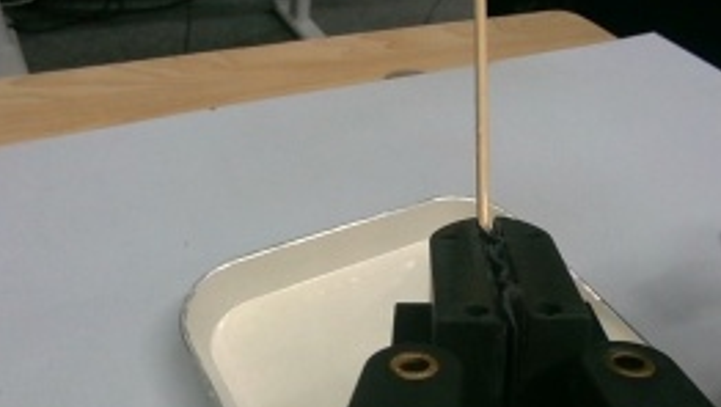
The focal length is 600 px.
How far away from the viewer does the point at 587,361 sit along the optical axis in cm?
6.9

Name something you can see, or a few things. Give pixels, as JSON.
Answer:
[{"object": "thin wooden stick", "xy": [480, 72]}]

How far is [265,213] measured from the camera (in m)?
0.283

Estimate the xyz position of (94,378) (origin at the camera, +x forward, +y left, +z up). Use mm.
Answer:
(210, 90, -60)

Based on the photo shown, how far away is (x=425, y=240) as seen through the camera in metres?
0.274

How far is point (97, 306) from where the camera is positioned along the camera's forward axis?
233 millimetres

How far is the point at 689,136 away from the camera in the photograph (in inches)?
15.16

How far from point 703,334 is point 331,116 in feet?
0.739

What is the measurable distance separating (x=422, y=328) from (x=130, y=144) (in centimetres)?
25.8

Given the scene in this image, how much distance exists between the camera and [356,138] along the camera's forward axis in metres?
0.337

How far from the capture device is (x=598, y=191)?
325 millimetres

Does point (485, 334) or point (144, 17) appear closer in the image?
point (485, 334)

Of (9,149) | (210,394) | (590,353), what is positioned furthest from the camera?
(9,149)

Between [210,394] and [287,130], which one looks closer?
[210,394]

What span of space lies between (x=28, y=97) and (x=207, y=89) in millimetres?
98

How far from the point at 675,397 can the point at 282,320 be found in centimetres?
18.5

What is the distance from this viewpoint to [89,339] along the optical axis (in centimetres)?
22.2

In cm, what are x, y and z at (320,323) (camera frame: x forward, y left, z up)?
(23.4, 1.5, -4.7)
